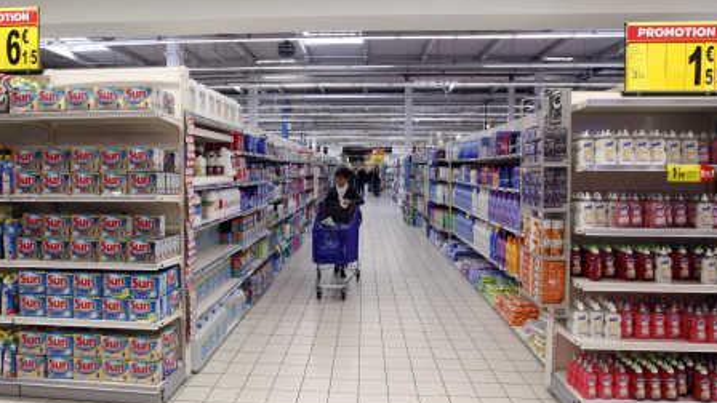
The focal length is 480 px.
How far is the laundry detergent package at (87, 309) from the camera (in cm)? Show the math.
Edges: (72, 309), (102, 309)
True span ≈ 22.3 cm
Span in pixels = 102 - 72 = 30 px
Depth = focal length · true span / span in pixels = 480 · 22.3 / 30 = 356.8 cm
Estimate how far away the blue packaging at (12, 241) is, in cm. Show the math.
Edges: (12, 218), (12, 259)
True span ≈ 30.9 cm
Span in pixels = 259 - 218 = 41 px
Depth = focal length · true span / span in pixels = 480 · 30.9 / 41 = 361.8 cm
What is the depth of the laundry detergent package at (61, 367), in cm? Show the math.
Edges: (46, 368), (73, 368)
True span ≈ 20.9 cm
Span in pixels = 73 - 46 = 27 px
Depth = focal length · true span / span in pixels = 480 · 20.9 / 27 = 371.6 cm
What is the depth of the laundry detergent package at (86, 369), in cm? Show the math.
Edges: (73, 368), (99, 368)
True span ≈ 19.9 cm
Span in pixels = 99 - 73 = 26 px
Depth = focal length · true span / span in pixels = 480 · 19.9 / 26 = 367.4 cm
